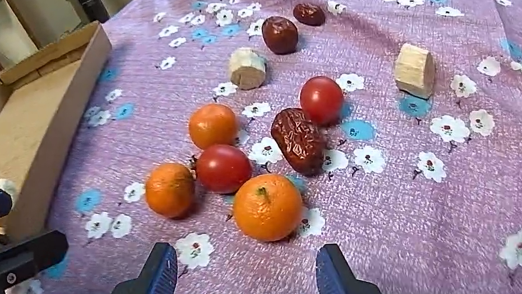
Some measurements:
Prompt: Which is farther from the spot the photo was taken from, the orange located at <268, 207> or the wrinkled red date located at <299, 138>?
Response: the wrinkled red date

